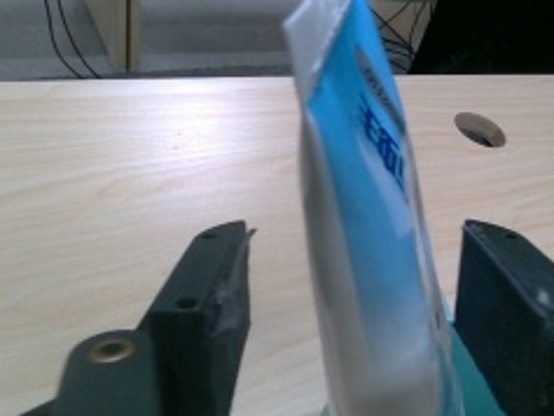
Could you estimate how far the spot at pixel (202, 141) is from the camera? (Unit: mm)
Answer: ~346 millimeters
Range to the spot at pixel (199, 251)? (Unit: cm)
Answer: ~9.1 centimeters
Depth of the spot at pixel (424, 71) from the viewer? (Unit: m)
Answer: ~1.498 meters
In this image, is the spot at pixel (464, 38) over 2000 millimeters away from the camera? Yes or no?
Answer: No
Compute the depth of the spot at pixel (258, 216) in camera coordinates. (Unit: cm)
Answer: ~30.8 centimeters
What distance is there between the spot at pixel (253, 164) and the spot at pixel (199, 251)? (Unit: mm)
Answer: ~253 millimeters
